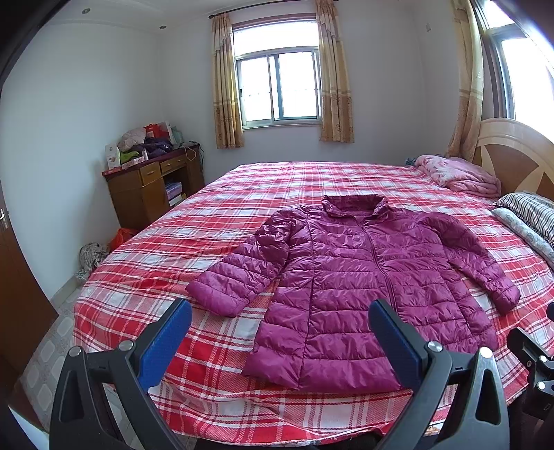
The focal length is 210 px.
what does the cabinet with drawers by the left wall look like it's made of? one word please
wood

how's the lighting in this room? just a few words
bright daylight from the windows

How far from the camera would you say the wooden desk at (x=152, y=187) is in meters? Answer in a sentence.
Seen from the camera, the wooden desk at (x=152, y=187) lies at a depth of 1.71 meters.

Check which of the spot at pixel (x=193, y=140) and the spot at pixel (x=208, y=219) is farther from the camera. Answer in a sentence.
Of the spot at pixel (x=193, y=140) and the spot at pixel (x=208, y=219), the camera is farther from the spot at pixel (x=193, y=140).

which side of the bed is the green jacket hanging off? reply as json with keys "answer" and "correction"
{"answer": null, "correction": "the jacket is purple, not green, and it's lying spread out flat on the bed"}

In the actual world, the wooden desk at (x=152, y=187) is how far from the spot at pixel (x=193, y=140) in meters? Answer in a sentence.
The distance of the wooden desk at (x=152, y=187) from the spot at pixel (x=193, y=140) is about 1.08 meters.

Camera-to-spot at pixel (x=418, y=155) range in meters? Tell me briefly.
The spot at pixel (x=418, y=155) sits 2.00 meters from the camera.

